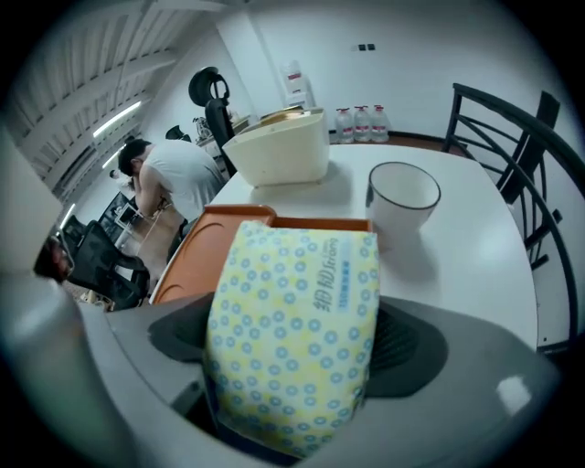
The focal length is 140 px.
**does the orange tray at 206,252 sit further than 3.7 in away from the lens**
yes

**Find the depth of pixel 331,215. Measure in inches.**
9.3 in.

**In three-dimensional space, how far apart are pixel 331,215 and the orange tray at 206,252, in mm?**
It's about 206 mm.

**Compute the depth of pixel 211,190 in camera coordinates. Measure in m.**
0.688 m.

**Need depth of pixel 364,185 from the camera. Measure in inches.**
Looks like 10.0 in.

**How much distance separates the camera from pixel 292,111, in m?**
I'd say 0.257 m.

